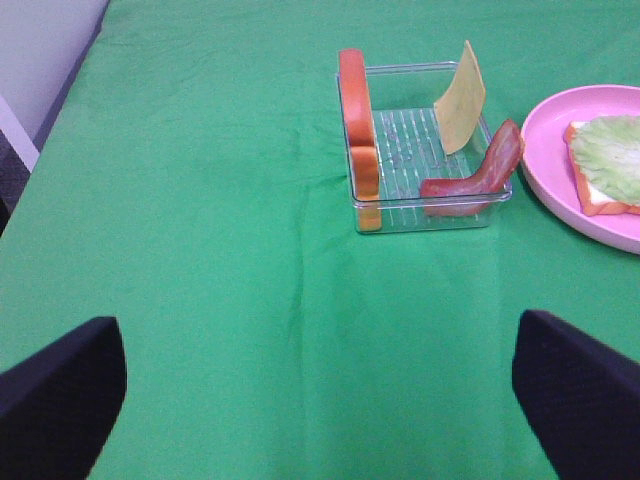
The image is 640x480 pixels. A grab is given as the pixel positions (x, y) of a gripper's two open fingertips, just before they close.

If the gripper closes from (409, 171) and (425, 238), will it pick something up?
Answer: Yes

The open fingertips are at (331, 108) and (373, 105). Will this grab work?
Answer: Yes

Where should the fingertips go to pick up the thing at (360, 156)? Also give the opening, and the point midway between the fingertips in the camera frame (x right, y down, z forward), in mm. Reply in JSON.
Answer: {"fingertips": [[416, 175], [428, 234]], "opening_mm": 70, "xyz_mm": [94, -13, 446]}

